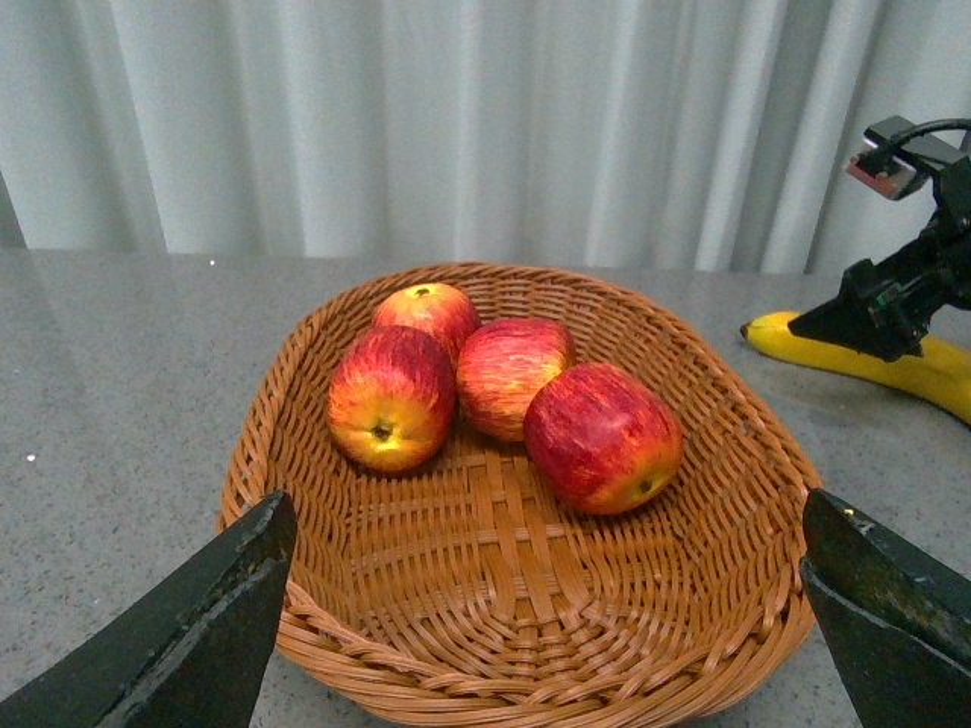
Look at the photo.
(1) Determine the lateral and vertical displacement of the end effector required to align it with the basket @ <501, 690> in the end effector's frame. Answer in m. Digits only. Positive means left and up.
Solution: [0.005, -0.080]
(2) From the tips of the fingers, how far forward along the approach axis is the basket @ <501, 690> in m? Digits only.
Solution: 0.016
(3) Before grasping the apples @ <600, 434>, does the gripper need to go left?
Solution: no
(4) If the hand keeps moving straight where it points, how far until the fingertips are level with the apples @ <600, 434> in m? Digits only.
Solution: 0.138
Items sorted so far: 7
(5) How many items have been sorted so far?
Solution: So far, 7 items have been sorted.
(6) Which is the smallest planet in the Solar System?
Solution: Mercury
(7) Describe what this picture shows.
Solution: A brown wicker basket holding red and yellow apples sits on a speckled grey surface in front of a pale curtain, with a black robotic gripper near a banana at the right.
